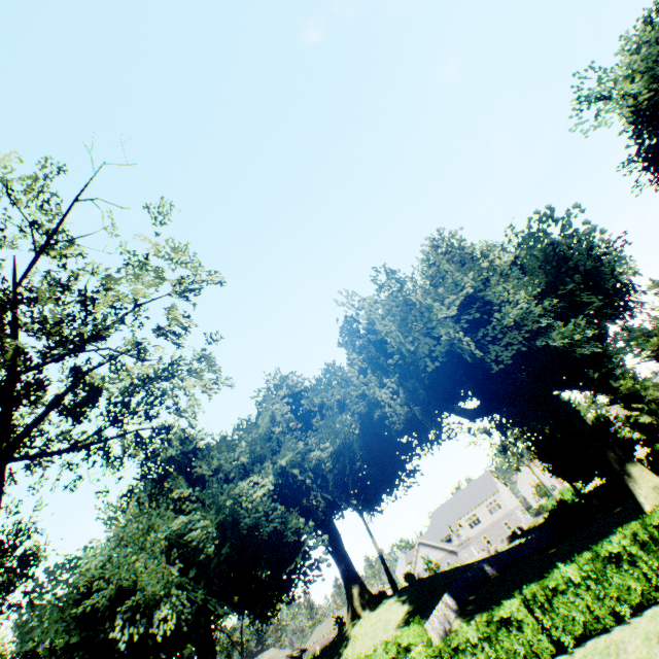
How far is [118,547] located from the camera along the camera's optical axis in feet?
84.2

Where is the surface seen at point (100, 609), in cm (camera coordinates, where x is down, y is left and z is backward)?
(1884, 1544, -2220)

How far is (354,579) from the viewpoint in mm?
38094

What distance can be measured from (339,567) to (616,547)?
36.1 meters

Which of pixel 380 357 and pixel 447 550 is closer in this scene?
pixel 380 357

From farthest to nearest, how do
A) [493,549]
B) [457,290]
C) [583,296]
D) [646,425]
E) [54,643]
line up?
[493,549] > [646,425] > [54,643] > [583,296] > [457,290]

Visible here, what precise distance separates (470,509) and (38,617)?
218 feet

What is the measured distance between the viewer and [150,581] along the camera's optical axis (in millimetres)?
24203

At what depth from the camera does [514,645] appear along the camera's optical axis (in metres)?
11.7

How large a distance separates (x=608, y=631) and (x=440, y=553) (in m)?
57.4

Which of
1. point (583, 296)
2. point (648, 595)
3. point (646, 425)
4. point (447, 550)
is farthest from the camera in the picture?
point (447, 550)

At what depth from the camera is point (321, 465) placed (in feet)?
123

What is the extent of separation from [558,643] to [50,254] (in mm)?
23147

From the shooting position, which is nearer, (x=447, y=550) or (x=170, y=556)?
(x=170, y=556)

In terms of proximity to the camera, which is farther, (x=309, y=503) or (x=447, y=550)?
(x=447, y=550)

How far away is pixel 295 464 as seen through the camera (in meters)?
33.0

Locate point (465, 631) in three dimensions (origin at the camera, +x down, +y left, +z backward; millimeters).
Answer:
(11730, -5295, -12789)

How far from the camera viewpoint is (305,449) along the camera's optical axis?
33219 mm

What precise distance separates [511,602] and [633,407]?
3418 cm

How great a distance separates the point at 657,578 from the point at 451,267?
1594 centimetres

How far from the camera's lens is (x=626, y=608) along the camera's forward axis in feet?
34.8

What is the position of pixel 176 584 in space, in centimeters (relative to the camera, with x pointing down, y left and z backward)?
(1907, 1144, -2466)

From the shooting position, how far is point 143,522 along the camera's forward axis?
29219 mm
